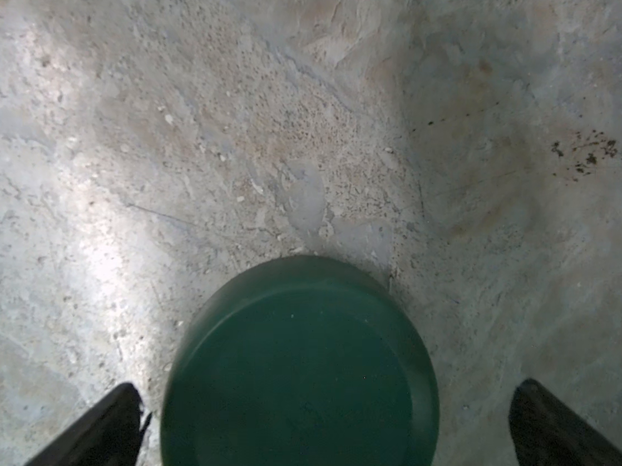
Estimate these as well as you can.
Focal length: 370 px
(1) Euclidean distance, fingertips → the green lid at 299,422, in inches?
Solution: About 0.6 in
